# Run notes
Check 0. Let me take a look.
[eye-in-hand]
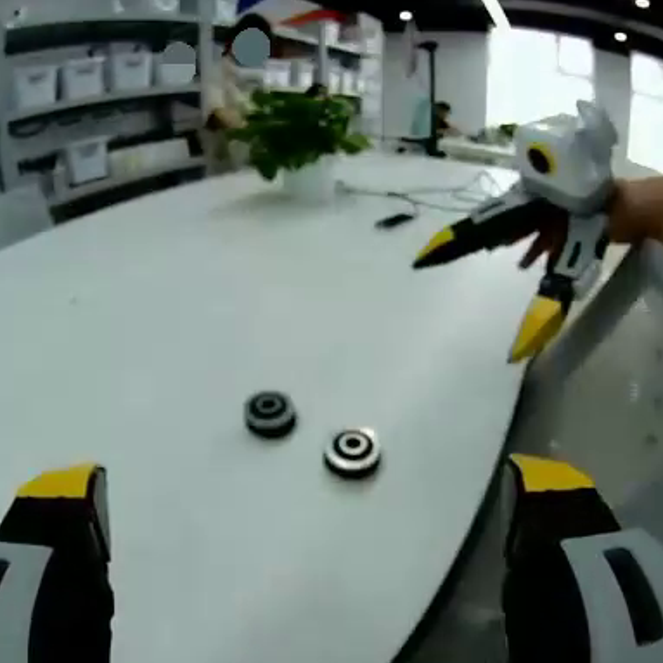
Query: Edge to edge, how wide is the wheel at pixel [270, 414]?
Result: That'd be about 1.7 inches.
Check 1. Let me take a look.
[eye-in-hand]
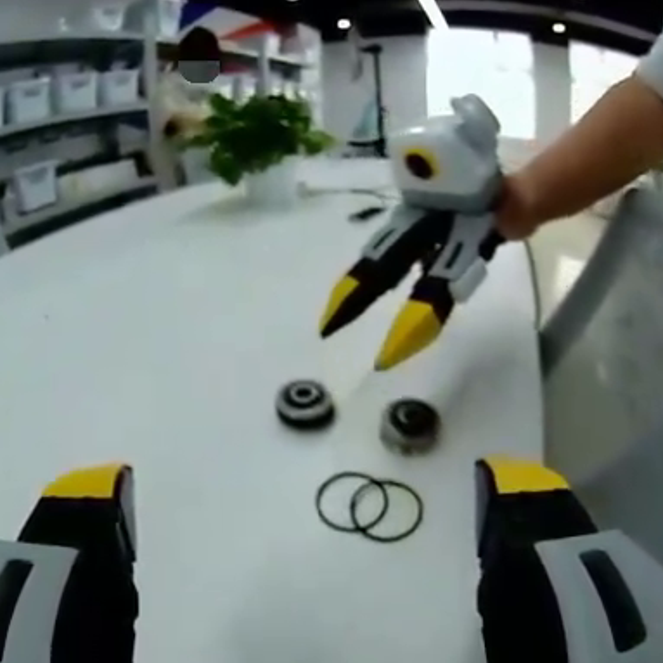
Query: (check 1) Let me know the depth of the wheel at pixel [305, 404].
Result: Maybe 10.0 inches.
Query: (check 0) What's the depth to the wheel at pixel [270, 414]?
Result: Its depth is about 11.4 inches.
